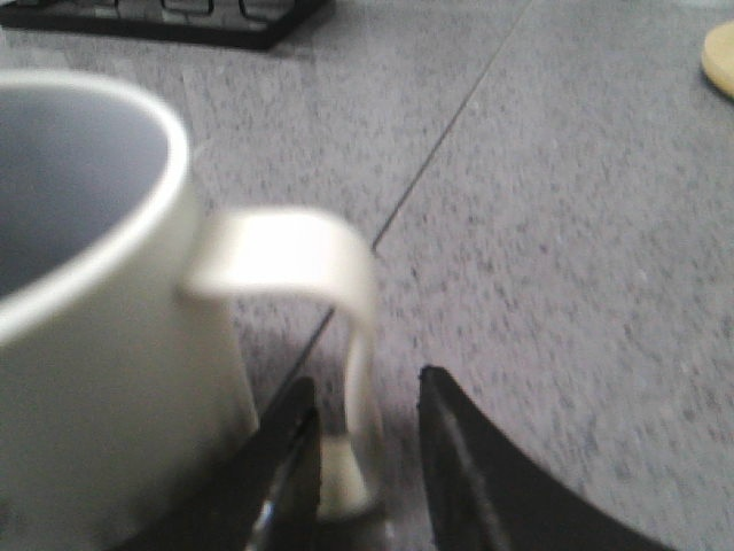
Looking at this frame, how far are the fingertips from the handle at pixel (343,299)? Roughly is fine. Tell me briefly.
=> Estimated at 2 inches.
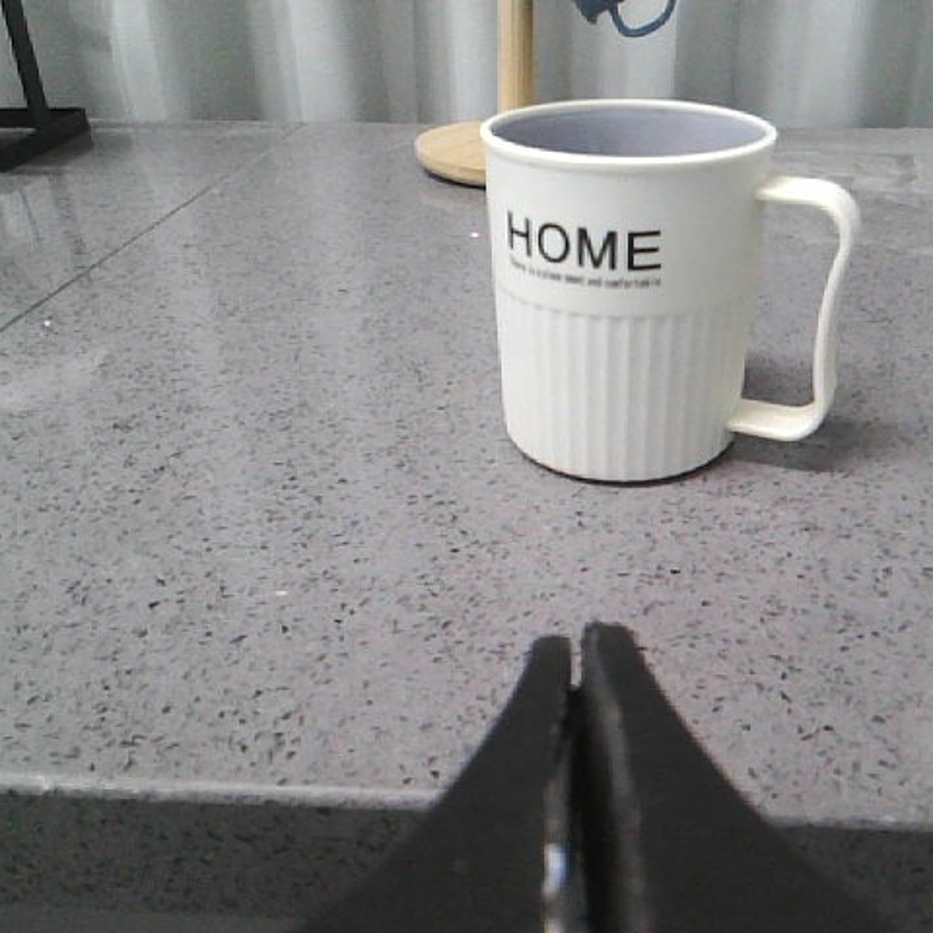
Looking at this frame, how far are the fingertips from the cream mug at pixel (626,294)? Roughly is fine. Tell me briefly.
=> Estimated at 6 inches.
